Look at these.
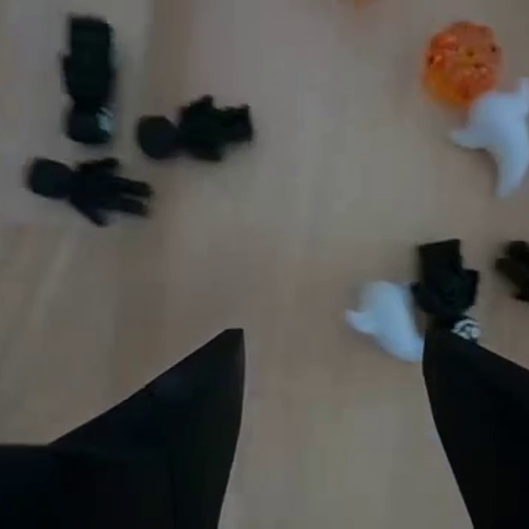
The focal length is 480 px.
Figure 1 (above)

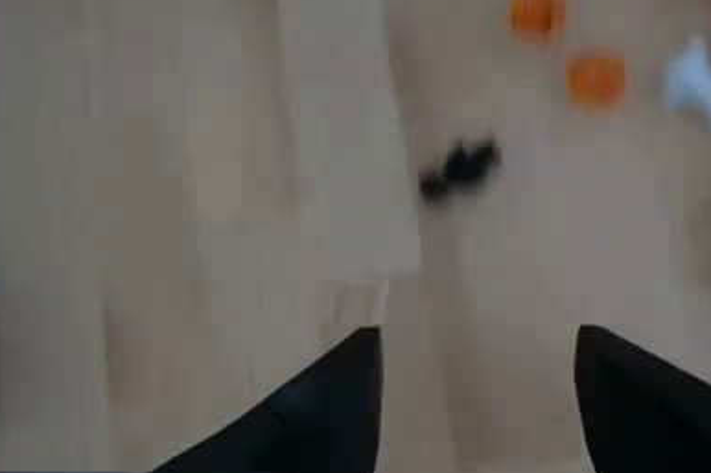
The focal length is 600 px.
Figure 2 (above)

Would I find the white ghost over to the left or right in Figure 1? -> right
